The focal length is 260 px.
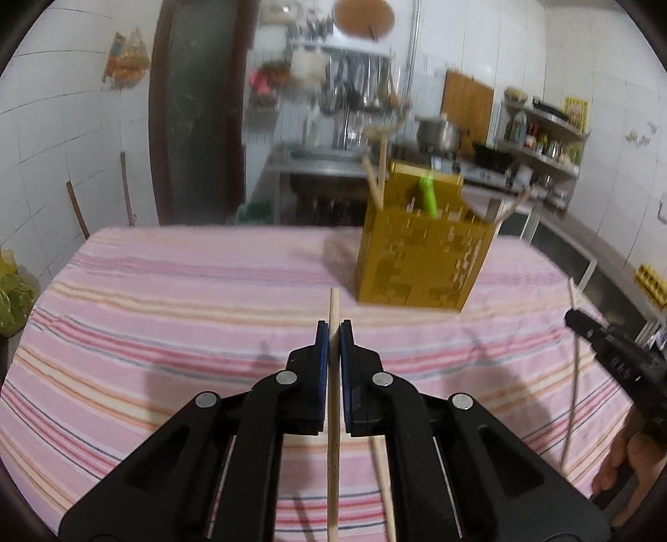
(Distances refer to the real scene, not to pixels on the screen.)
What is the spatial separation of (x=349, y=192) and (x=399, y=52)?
3.316 ft

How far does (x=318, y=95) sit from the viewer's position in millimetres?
1194

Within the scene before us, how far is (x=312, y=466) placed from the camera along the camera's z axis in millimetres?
154

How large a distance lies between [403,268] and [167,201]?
1.711 metres

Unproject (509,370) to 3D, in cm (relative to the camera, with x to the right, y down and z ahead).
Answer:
(21.2, 12.5, 23.8)

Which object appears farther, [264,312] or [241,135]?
[241,135]

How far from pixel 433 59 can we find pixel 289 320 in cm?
176.3

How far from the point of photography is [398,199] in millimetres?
323

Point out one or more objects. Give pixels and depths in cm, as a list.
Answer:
- yellow perforated utensil holder [421,259]: 28.6 cm
- wooden chopstick [334,417]: 10.2 cm

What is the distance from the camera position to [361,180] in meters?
1.064

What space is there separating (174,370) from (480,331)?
1.181 feet

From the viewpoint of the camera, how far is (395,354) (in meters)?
0.256

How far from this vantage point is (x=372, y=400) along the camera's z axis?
0.071 m

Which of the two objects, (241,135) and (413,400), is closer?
(413,400)

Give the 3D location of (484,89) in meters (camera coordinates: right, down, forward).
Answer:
(1.066, -1.244, 1.262)

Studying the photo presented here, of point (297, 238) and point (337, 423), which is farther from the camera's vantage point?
point (297, 238)

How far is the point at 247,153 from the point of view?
1365 mm

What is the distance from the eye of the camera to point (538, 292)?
37.3 centimetres
